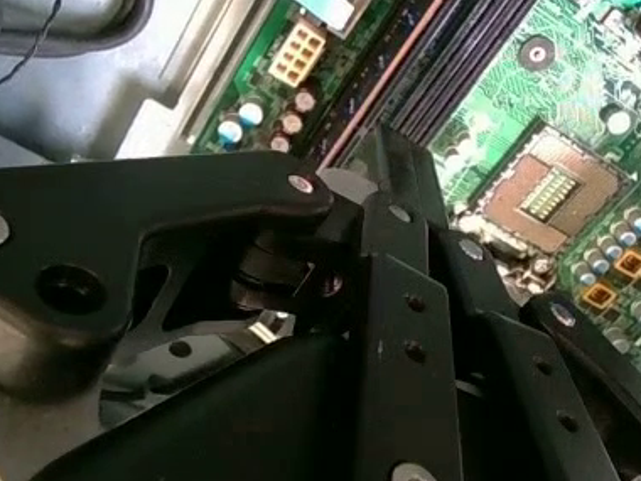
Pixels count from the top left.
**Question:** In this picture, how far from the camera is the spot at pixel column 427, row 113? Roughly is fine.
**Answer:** ~22 centimetres

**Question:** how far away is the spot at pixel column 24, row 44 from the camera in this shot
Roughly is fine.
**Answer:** ~22 centimetres

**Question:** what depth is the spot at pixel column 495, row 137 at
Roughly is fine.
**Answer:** ~23 centimetres

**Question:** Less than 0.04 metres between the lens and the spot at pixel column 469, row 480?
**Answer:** no

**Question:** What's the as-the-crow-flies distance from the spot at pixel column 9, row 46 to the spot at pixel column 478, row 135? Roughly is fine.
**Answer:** ~16 centimetres

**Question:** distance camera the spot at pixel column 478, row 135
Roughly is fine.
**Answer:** ~23 centimetres

